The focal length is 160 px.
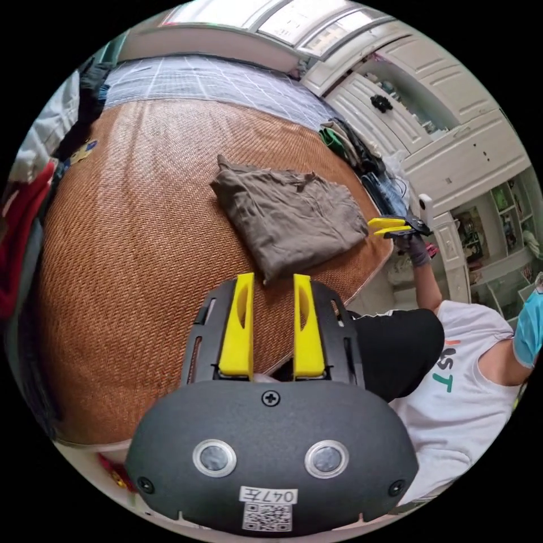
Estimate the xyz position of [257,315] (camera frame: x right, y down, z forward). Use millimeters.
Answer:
(-66, 164, 653)

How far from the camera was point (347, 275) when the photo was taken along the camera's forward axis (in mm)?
1125

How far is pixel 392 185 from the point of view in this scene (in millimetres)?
2181

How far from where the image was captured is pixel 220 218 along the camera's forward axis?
68.9 centimetres

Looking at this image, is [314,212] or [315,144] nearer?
[314,212]

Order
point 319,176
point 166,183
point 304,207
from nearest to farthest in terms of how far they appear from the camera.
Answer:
point 166,183, point 304,207, point 319,176

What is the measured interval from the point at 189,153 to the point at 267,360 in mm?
1187

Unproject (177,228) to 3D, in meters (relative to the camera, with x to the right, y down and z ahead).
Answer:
(-0.397, -0.201, 0.574)

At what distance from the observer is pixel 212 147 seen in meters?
0.77

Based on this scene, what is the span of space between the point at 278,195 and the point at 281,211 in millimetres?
129

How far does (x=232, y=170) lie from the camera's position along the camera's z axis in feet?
2.55

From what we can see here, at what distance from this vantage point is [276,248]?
2.609 ft

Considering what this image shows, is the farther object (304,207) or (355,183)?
(355,183)

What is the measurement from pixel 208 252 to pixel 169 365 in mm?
459

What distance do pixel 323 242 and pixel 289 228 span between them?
0.27m

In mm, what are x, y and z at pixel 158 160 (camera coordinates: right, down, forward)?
(-615, -618, 573)

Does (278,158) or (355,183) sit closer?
(278,158)

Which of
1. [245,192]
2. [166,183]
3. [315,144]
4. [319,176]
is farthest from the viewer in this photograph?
[315,144]

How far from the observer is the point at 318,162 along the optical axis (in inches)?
57.49

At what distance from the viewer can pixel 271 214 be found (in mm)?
854

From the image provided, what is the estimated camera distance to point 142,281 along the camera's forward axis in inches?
17.94

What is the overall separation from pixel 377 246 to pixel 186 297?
1.98 m

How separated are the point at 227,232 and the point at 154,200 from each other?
37.5cm
